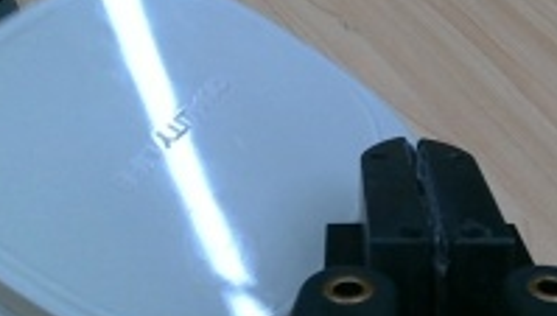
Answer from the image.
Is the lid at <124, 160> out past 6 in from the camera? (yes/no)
No.
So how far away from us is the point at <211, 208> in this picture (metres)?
0.104 m.
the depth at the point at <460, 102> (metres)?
0.300 m.
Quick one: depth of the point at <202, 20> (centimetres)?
12.8 cm.
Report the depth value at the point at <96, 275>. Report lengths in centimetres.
9.4 cm.
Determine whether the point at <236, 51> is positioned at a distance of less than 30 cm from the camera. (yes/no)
Yes.
